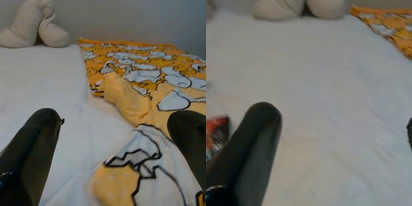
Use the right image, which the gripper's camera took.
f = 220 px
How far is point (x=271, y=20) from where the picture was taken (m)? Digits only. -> 1.053
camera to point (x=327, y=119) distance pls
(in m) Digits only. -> 0.419
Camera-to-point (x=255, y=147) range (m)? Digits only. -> 0.073
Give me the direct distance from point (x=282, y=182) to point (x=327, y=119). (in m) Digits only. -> 0.155
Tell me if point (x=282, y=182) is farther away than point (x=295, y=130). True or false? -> False.
